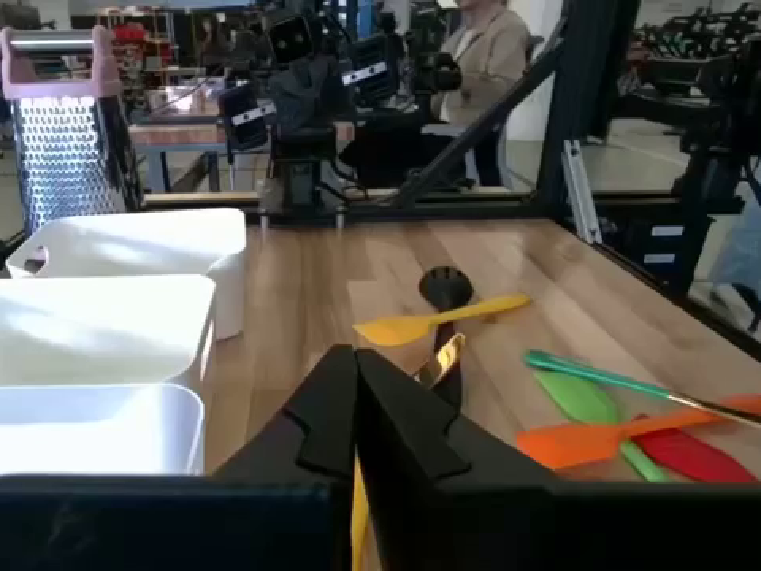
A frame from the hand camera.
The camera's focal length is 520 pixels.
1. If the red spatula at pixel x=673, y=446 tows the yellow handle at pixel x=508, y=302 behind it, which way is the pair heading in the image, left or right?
right
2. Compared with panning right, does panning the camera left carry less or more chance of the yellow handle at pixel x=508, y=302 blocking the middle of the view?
less
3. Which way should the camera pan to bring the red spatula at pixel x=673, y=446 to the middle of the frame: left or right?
right
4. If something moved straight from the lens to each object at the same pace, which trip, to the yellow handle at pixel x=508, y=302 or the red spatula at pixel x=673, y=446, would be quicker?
the red spatula
